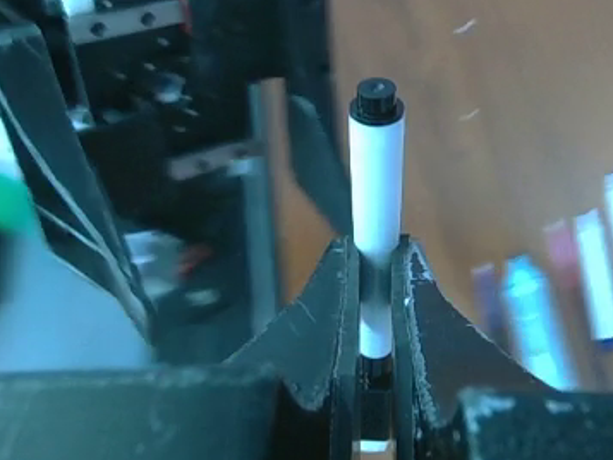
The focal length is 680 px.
(1) Camera distance of the surface at x=83, y=265?
Solution: 29.0 centimeters
(2) Along the camera's viewing axis, how much farther is the surface at x=268, y=296 than the surface at x=534, y=9?
Solution: 8.6 centimeters
(3) From the camera's viewpoint, is the surface at x=457, y=158 closer in than the surface at x=612, y=278? (Y/N)
Solution: N
(4) Which one is more distant from the lens: the surface at x=47, y=447 or the surface at x=28, y=102?
Solution: The surface at x=28, y=102
